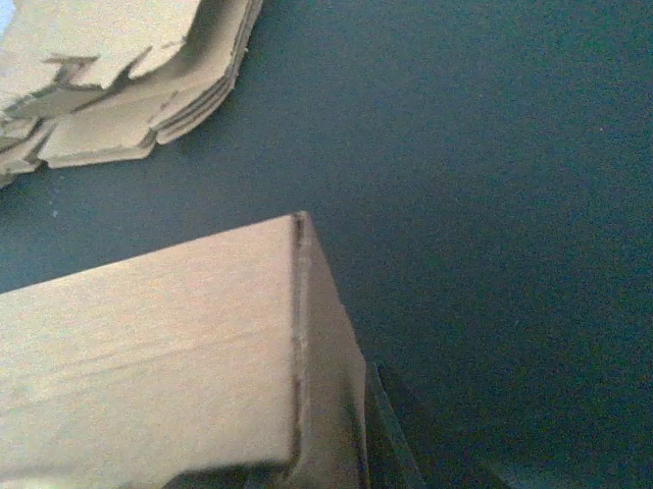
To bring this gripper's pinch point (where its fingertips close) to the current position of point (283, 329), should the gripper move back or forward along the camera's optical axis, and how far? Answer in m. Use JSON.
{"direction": "back", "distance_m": 0.022}

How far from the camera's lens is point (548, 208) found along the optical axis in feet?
0.565

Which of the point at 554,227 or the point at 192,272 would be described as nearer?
the point at 192,272

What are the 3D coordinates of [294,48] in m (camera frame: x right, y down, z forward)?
(-0.021, -0.146, 0.293)

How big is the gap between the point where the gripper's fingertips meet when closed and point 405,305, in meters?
0.098

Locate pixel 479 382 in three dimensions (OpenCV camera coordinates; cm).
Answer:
(6.4, 5.6, 16.1)

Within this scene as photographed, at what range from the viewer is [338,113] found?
0.249 m

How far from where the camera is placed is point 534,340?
6.20 inches

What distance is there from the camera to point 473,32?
0.224 meters

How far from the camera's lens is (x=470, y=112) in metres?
0.206

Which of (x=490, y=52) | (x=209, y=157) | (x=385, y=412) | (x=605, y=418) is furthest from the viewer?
(x=209, y=157)

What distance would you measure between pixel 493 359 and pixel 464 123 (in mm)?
118

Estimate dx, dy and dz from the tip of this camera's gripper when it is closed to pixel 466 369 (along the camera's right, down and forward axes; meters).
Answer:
(0.057, 0.018, 0.069)

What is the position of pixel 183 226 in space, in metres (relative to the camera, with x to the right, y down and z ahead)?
(-0.097, -0.013, 0.279)

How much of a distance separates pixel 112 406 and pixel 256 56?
0.972 feet

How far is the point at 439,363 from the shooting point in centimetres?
17.1

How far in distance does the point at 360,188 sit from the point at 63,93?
284 millimetres

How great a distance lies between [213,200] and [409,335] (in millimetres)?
164

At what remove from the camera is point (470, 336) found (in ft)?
0.554

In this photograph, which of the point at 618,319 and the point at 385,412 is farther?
the point at 618,319

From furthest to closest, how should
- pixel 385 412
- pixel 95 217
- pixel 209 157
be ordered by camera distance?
pixel 95 217 > pixel 209 157 > pixel 385 412

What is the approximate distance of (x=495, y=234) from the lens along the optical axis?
0.179 meters

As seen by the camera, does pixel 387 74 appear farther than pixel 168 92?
No

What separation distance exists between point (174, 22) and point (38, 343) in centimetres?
29.8

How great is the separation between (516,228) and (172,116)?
9.61 inches

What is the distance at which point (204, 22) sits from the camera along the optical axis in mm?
322

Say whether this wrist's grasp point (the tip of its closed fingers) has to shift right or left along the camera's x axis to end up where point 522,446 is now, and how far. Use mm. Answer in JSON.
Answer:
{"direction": "right", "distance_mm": 72}
